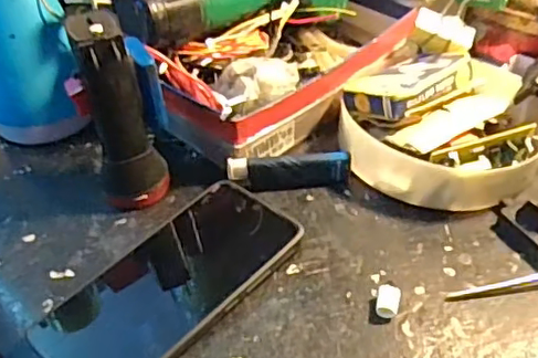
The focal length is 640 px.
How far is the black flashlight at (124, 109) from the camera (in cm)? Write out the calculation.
Edges: (94, 8), (144, 208)
True size ≈ 13.0 cm
Size in the image = √((144 - 94)² + (208 - 8)²) = 206 px
Depth = focal length · true size / size in the image = 640 · 13.0 / 206 = 40.4 cm
